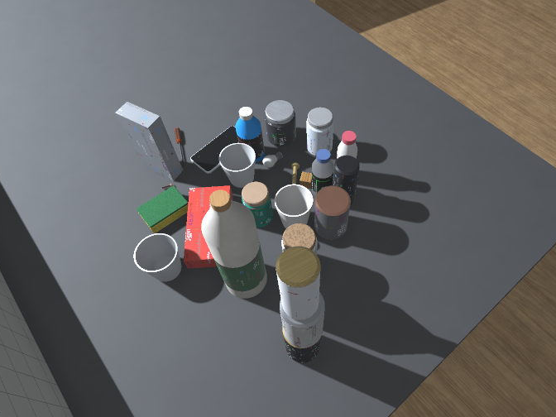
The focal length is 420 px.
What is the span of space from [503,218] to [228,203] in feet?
2.166

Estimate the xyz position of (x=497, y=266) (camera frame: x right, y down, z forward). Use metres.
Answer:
(0.470, 0.123, 0.871)

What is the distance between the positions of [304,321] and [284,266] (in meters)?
0.138

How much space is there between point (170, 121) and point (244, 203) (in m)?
0.404

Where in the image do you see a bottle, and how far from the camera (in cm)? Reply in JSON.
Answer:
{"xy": [234, 245], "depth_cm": 67.5}

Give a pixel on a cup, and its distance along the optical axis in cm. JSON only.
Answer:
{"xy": [158, 256], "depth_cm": 92.3}

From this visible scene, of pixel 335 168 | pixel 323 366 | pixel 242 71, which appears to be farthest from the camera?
pixel 242 71

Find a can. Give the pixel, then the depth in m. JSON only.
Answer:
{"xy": [347, 174], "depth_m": 0.862}

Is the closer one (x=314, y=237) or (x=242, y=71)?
(x=314, y=237)

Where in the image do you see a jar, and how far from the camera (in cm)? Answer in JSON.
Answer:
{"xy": [258, 203], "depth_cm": 87.4}

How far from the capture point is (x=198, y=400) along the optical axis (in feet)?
2.553

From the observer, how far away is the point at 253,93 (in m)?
1.191

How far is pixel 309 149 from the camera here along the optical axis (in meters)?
1.052

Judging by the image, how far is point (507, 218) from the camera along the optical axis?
0.930 metres

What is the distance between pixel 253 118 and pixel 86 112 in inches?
20.53

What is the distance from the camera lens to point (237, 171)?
3.105ft

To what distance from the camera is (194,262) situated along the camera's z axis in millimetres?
894

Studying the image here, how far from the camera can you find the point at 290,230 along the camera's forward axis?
31.80 inches

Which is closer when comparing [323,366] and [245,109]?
[323,366]

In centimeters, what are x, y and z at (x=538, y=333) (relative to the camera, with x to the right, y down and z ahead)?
(96.8, 46.4, 150.6)

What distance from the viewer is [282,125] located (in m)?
1.012
